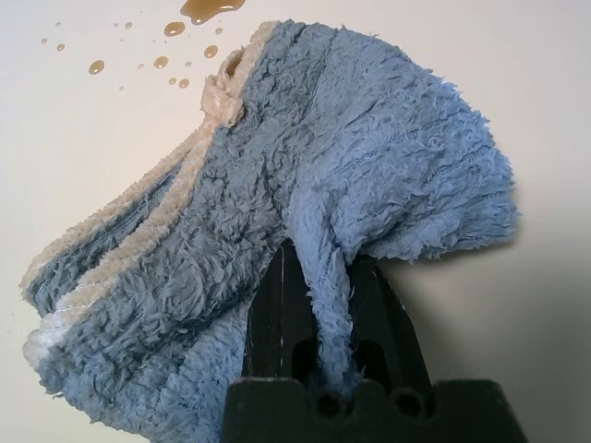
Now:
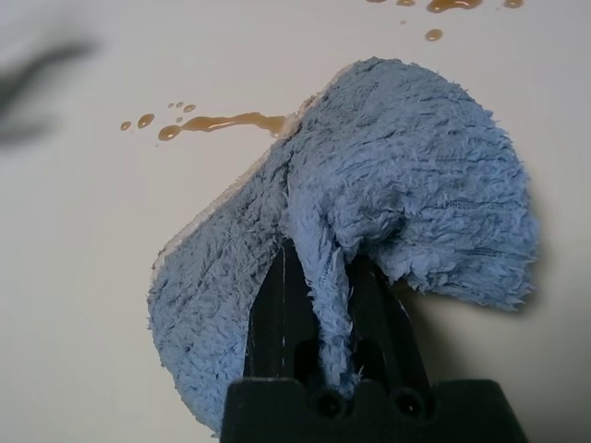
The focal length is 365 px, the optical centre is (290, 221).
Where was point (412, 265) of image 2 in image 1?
moved
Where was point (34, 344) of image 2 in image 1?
out of view
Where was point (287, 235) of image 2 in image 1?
moved
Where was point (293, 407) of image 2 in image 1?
on the gripper
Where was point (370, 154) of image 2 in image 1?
moved
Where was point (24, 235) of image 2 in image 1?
out of view
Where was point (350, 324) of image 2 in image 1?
on the gripper
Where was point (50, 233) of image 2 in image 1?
out of view
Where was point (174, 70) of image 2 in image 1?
out of view
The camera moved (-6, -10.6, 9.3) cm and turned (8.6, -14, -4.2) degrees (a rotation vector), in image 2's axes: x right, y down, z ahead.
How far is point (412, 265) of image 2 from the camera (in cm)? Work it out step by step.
Same point in image 1: it moved, so can't triangulate
Estimated depth ~ 10.1 cm
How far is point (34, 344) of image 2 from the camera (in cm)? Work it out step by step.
Same point in image 1: out of view, so can't triangulate
Estimated depth ~ 17.2 cm
